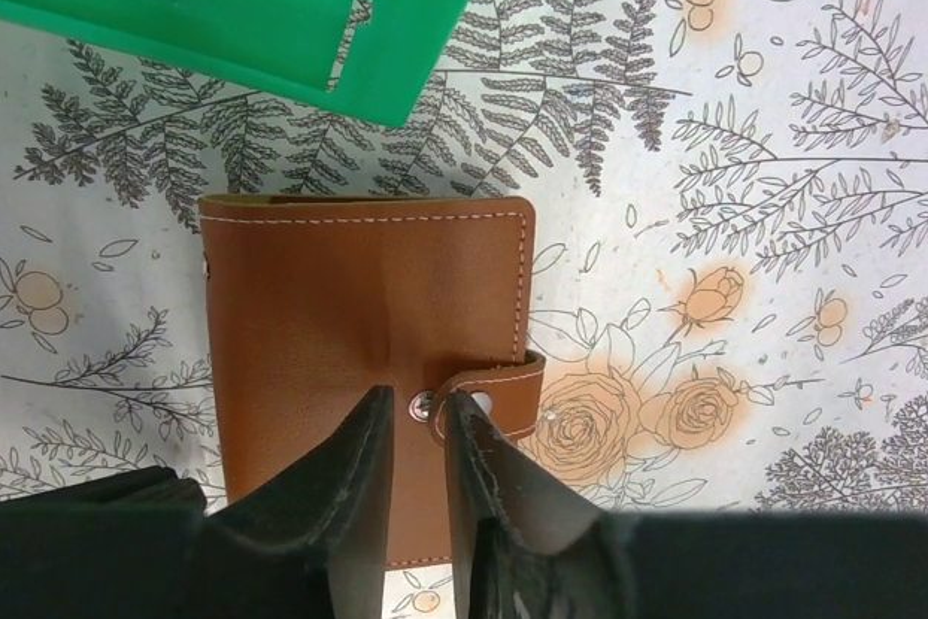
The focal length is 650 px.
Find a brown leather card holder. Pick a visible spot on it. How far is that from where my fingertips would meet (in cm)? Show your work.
Where the fingertips would meet: at (419, 404), depth ≈ 14.9 cm
Brown leather card holder: at (370, 288), depth ≈ 15.4 cm
Forward = object depth - fingertip depth = 15.4 - 14.9 = 0.5 cm
Right of the fingertips ≈ -1.2 cm
Down from the fingertips ≈ -2.7 cm
Straight-line distance = √(forward² + right² + down²) = √(0.5² + (-1.2)² + (-2.7)²) = 3.0 cm
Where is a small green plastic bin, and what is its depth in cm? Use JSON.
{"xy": [237, 20], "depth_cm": 10.7}
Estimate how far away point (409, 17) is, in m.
0.10
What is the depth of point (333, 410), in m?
0.17
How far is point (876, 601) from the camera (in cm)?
3.1
